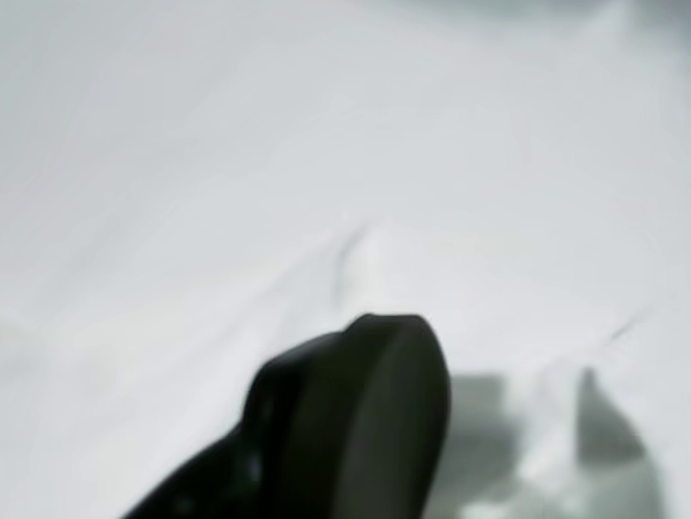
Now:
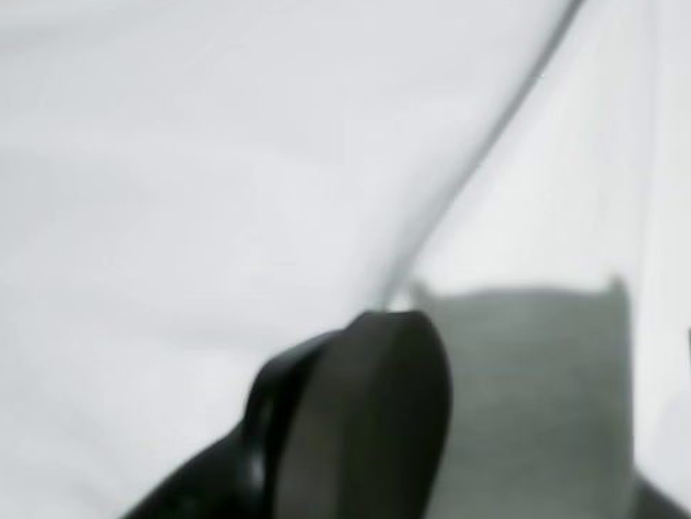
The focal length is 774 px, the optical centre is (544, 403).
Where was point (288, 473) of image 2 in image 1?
on the gripper
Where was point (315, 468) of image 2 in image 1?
on the gripper
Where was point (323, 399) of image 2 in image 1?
on the gripper
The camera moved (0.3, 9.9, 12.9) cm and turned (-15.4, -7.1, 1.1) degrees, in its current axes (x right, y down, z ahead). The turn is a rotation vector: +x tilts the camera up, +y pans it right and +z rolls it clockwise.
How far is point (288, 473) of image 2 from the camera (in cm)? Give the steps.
Match in image 1: it moves with the camera, so can't triangulate
Depth ≈ 8.0 cm
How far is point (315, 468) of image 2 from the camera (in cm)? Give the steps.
Match in image 1: it moves with the camera, so can't triangulate
Depth ≈ 8.1 cm
